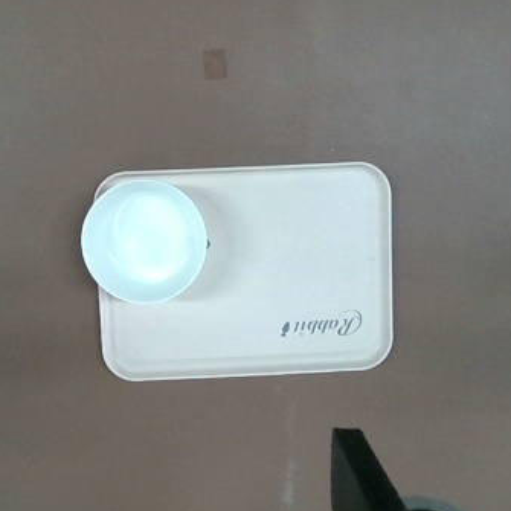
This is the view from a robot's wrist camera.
Shift needed to aim at the bowl at 142,235, excluding any forward motion?
Answer:
Approximately 4.5 cm to the left and 0.7 cm up.
What's the z-distance of the bowl at 142,235 from the camera?
Answer:
I'd estimate 59.6 cm.
